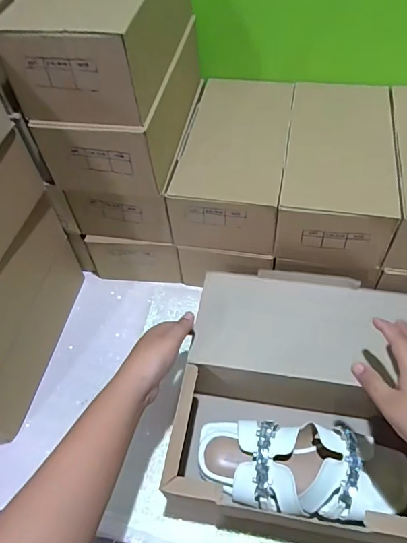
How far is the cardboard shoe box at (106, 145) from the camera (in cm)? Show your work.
Endpoints: (43, 159), (198, 60)
Physical size ≈ 24.8 cm
Apparent size = √((198 − 43)² + (159 − 60)²) = 184 px
Focal length ≈ 420 px
Distance = focal length × physical size ÷ apparent size = 420 × 24.8 ÷ 184 = 56.6 cm
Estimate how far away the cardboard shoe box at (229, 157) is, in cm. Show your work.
Endpoints: (238, 80), (216, 250)
Physical size ≈ 24.7 cm
Apparent size = √((238 − 216)² + (250 − 80)²) = 171 px
Distance = focal length × physical size ÷ apparent size = 420 × 24.7 ÷ 171 = 60.7 cm
